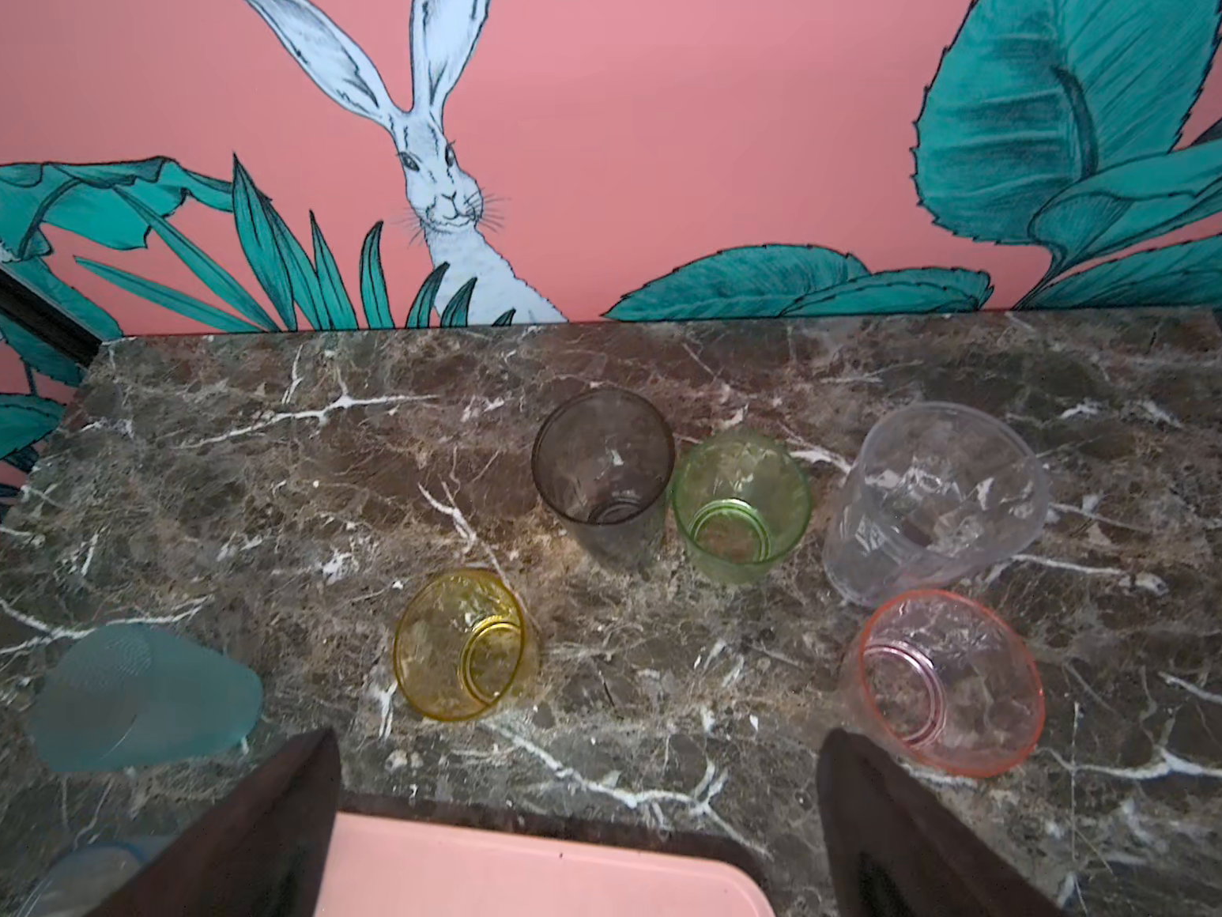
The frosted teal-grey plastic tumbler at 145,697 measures 8.4 cm across.
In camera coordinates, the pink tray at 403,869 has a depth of 35.5 cm.
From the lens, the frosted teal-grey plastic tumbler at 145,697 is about 32.0 cm away.
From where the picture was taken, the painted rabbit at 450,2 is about 33.0 cm away.
